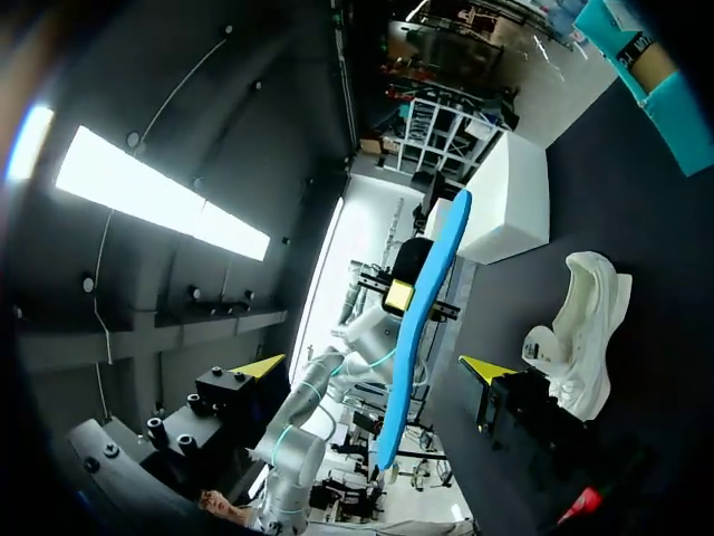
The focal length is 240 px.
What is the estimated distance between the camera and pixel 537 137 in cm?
167.8

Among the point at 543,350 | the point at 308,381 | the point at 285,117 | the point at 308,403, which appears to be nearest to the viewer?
the point at 543,350

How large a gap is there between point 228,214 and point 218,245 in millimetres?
265

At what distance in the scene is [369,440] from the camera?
196.3cm

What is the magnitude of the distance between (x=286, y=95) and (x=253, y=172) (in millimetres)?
1390

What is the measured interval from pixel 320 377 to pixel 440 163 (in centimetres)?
457.3

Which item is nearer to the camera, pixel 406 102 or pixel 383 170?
pixel 406 102

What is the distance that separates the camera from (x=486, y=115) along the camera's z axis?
8.095ft

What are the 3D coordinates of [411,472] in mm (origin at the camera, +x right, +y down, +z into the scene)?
(482, 2569, 2213)

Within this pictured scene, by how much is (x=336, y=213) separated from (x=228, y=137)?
10.167ft

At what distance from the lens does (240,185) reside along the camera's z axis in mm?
2753

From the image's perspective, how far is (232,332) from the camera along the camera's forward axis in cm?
291.4

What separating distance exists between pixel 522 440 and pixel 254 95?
356.5 cm

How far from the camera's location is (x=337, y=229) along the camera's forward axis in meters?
5.10

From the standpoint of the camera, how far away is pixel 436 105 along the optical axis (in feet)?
8.40

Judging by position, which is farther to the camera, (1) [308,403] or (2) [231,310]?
(2) [231,310]

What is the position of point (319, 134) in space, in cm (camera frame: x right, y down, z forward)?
(-110.3, -284.8, 406.2)

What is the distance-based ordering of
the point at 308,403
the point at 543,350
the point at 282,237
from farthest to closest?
the point at 282,237
the point at 308,403
the point at 543,350

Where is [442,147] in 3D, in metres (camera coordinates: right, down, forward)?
(1.298, -2.409, 3.856)

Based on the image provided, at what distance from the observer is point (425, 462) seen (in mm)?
2063

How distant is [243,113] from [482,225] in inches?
124.07

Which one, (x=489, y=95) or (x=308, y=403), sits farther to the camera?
(x=489, y=95)

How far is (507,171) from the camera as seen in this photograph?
465mm
